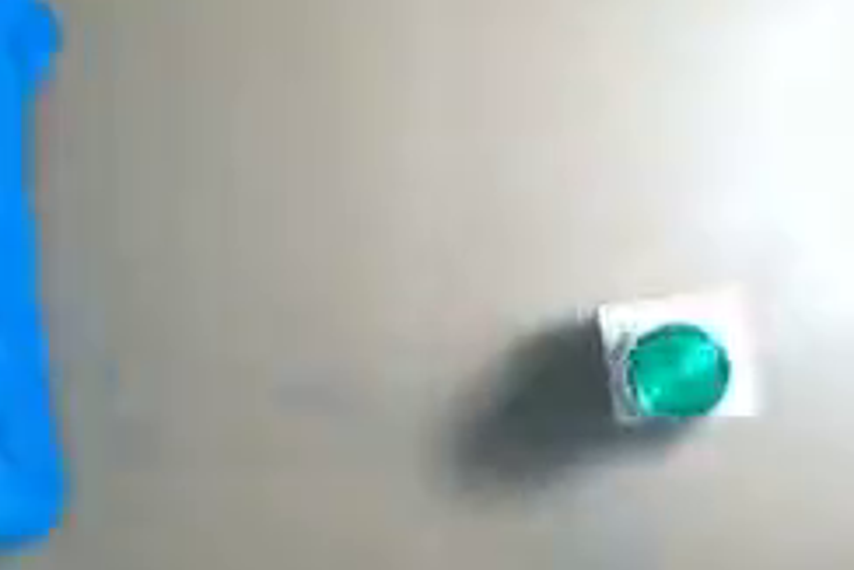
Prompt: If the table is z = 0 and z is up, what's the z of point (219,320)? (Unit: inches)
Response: 0.0

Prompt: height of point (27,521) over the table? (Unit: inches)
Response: 0.6

